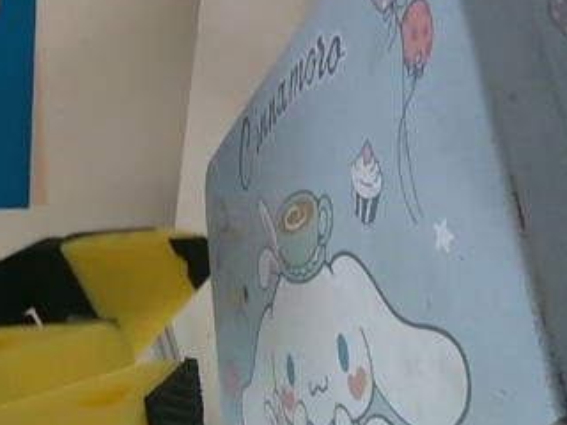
Seen from the camera, of the spot at <234, 153> and the spot at <553, 7> the further one is the spot at <234, 153>.
The nearer to the camera, of the spot at <507, 296> and the spot at <93, 360>, is the spot at <507, 296>.
In this photo, of the spot at <468, 153> and the spot at <287, 142>, the one closer to the camera is the spot at <468, 153>.
The spot at <507, 296> and the spot at <93, 360> are 120 mm apart.
The spot at <553, 7> and the spot at <257, 351> are 124 mm apart.
